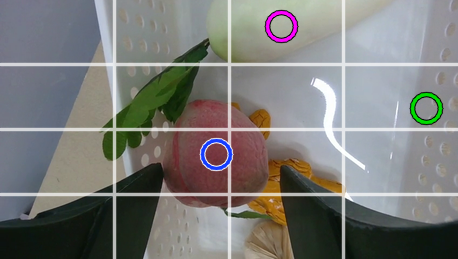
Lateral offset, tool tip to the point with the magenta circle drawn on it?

Right: 1.4 inches.

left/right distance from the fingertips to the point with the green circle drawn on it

Right: 5.7 inches.

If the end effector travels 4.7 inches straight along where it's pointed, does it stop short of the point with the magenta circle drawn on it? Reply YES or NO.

NO.

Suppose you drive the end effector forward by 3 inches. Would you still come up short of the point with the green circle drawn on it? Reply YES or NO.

NO.

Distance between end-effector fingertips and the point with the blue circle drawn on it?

0.9 inches.

